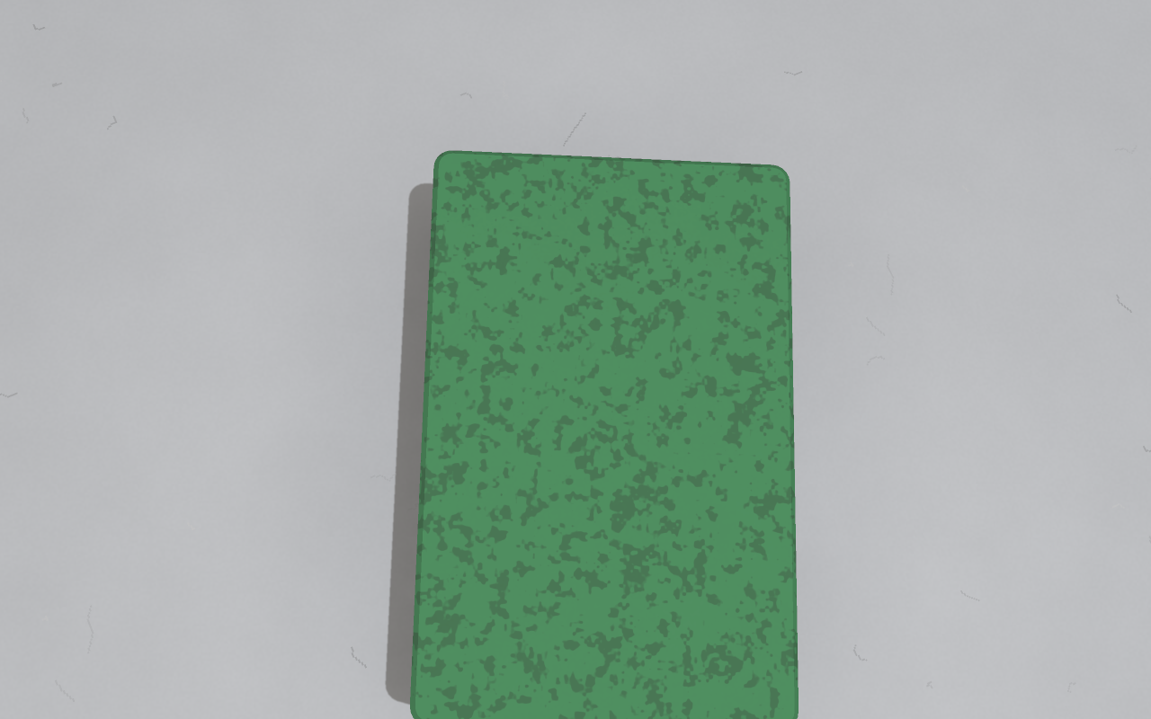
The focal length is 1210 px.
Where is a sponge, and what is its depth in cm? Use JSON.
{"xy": [607, 442], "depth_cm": 22.5}
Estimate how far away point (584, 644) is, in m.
0.217
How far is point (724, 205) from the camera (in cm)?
23.5
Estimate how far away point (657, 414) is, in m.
0.226
